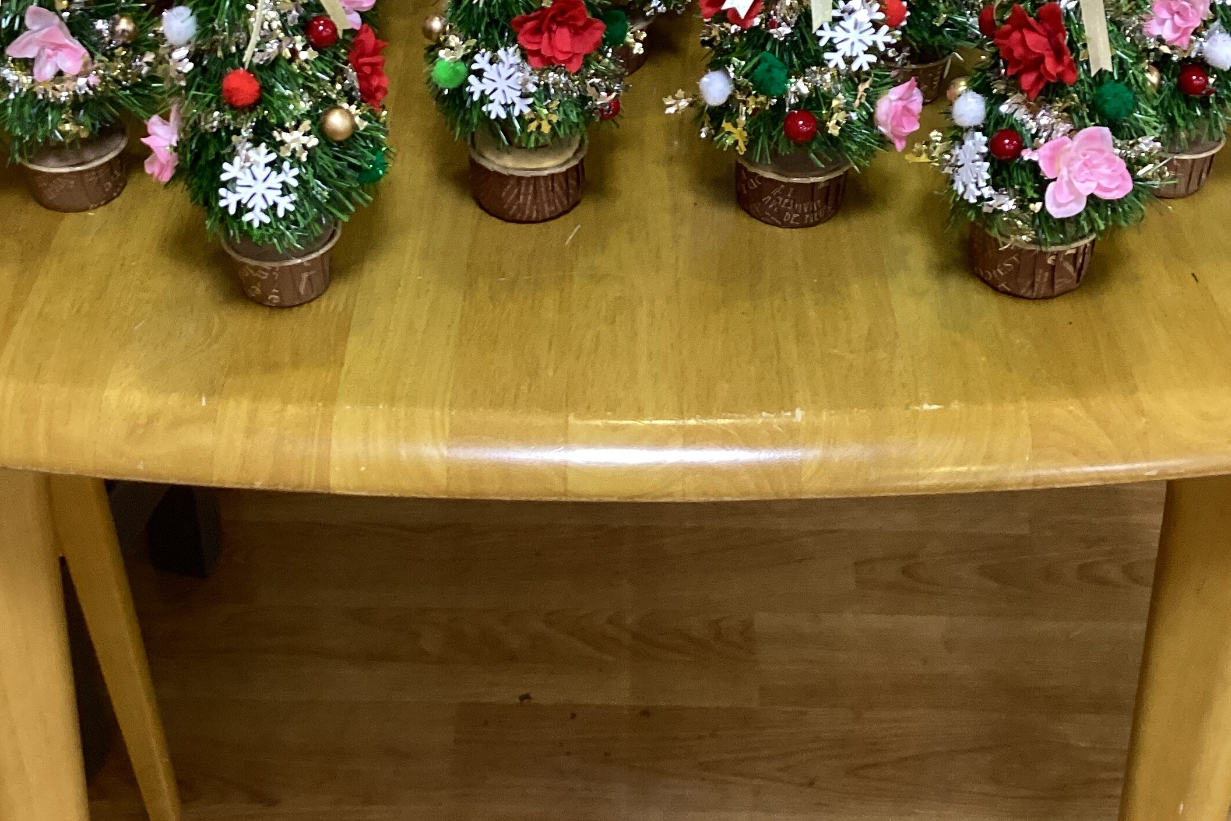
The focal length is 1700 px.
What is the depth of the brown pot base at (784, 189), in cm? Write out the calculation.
Opposite edges: (734, 187), (844, 193)
Physical size ≈ 5.0 cm
Apparent size = √((844 - 734)² + (193 - 187)²) = 110 px
Distance from the camera = focal length × physical size / apparent size = 1700 × 5.0 / 110 = 77.3 cm
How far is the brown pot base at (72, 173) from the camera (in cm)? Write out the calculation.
Opposite edges: (18, 165), (127, 132)
Physical size ≈ 5.6 cm
Apparent size = √((127 - 18)² + (165 - 132)²) = 114 px
Distance from the camera = focal length × physical size / apparent size = 1700 × 5.6 / 114 = 83.5 cm
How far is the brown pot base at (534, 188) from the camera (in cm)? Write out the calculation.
Opposite edges: (471, 189), (582, 188)
Physical size ≈ 5.1 cm
Apparent size = √((582 - 471)² + (189 - 188)²) = 111 px
Distance from the camera = focal length × physical size / apparent size = 1700 × 5.1 / 111 = 78.1 cm
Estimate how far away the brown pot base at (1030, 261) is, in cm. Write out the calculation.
Opposite edges: (968, 257), (1086, 270)
Physical size ≈ 5.3 cm
Apparent size = √((1086 - 968)² + (270 - 257)²) = 119 px
Distance from the camera = focal length × physical size / apparent size = 1700 × 5.3 / 119 = 75.7 cm
